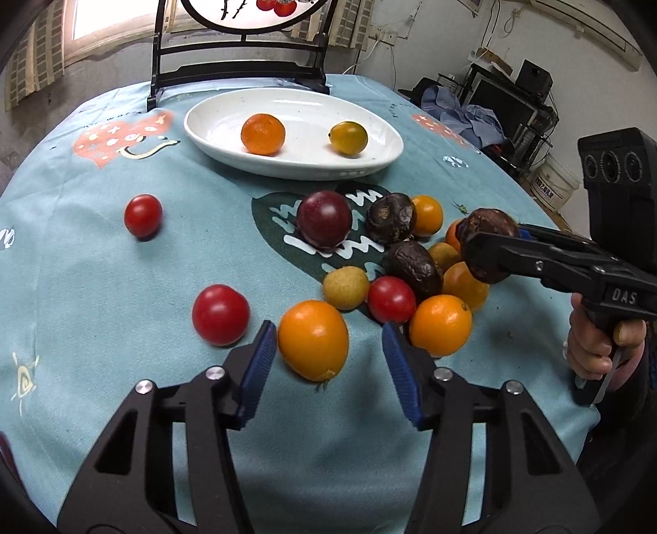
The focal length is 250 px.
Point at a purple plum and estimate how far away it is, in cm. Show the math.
Pixel: (324, 217)
Endpoints: (308, 243), (339, 194)
Size in the image = √((339 − 308)² + (243 − 194)²) = 58 px
Actual size ≈ 3.9 cm
Depth = focal length × actual size / size in the image = 250 × 3.9 / 58 = 16.8 cm
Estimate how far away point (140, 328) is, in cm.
11.1
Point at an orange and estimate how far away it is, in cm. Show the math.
Pixel: (314, 339)
Endpoints: (277, 341), (349, 341)
Size in the image = 349 − 277 = 72 px
Actual size ≈ 3.3 cm
Depth = focal length × actual size / size in the image = 250 × 3.3 / 72 = 11.5 cm
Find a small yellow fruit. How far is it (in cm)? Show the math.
Pixel: (345, 287)
Endpoints: (322, 288), (368, 288)
Size in the image = 368 − 322 = 46 px
Actual size ≈ 2.7 cm
Depth = focal length × actual size / size in the image = 250 × 2.7 / 46 = 14.7 cm
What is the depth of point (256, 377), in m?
0.082
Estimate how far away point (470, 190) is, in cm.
30.4
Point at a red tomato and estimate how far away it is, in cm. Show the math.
Pixel: (391, 299)
Endpoints: (366, 299), (416, 299)
Size in the image = 416 − 366 = 50 px
Actual size ≈ 3.0 cm
Depth = focal length × actual size / size in the image = 250 × 3.0 / 50 = 15.0 cm
